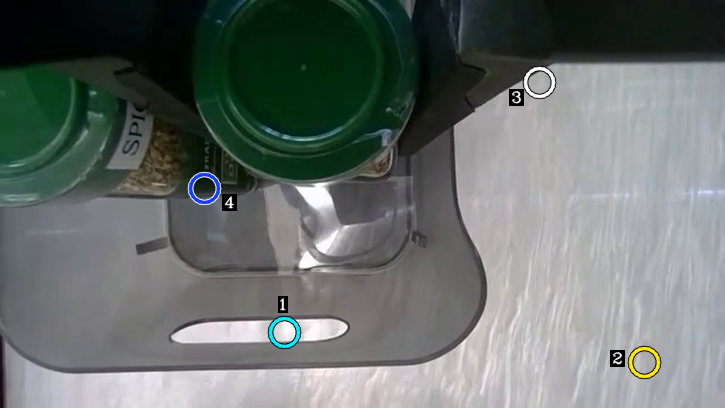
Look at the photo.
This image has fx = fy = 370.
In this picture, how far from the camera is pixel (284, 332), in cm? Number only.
18.8
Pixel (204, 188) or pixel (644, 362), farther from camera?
pixel (644, 362)
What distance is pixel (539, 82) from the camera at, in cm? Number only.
18.1
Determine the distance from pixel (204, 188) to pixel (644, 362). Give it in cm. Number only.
22.7
